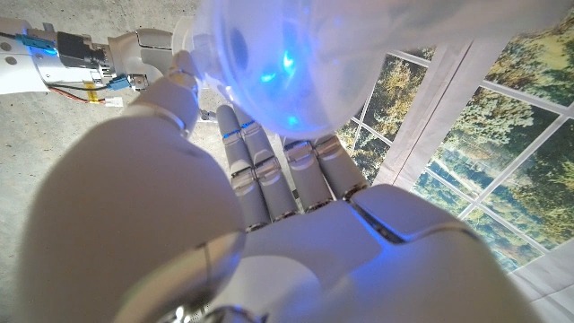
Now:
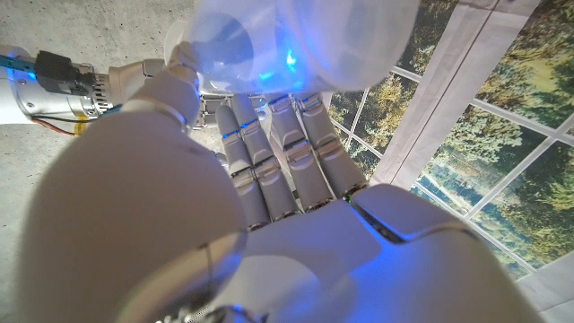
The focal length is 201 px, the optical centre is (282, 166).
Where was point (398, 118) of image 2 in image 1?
[407, 105]
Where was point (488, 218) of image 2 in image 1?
[499, 200]
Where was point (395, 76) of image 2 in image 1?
[404, 62]
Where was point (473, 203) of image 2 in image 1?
[483, 186]
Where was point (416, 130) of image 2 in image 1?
[425, 115]
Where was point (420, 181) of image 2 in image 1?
[430, 167]
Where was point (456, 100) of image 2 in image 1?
[466, 83]
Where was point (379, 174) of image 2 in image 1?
[389, 162]
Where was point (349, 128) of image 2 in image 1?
[358, 117]
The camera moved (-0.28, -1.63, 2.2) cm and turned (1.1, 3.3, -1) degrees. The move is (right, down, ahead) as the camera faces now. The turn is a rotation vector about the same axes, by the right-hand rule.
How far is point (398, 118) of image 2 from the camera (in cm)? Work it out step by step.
Match in image 1: (407, 105)
Lens distortion: small
Corrected for the turn = (407, 105) rotated by (-1.1, -3.3, 1) degrees = (392, 113)
Parallax in x = 392 - 398 = -6 px, too small to triangulate
Estimated depth: about 48.8 cm
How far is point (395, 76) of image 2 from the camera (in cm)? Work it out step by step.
Match in image 1: (404, 62)
Lens distortion: small, but non-square pixels can throw off triangulation
Estimated depth: about 46.8 cm
